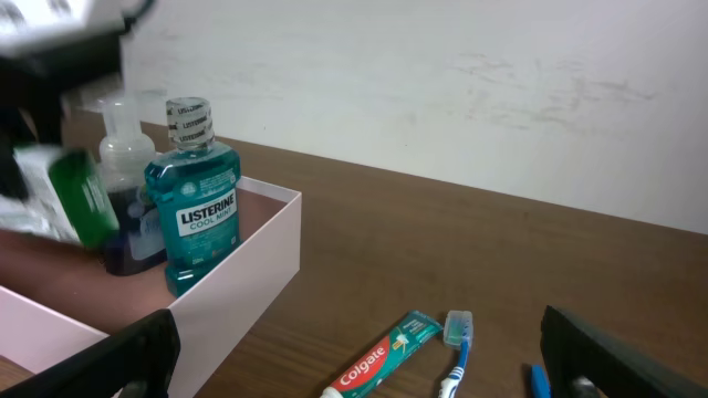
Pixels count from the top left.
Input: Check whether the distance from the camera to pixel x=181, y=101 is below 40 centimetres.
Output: yes
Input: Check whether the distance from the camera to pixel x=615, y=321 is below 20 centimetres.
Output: no
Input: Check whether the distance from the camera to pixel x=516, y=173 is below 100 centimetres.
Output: yes
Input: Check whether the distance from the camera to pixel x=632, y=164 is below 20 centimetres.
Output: no
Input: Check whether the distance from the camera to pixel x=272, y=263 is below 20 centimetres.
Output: no
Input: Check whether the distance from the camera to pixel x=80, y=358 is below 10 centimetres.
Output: yes
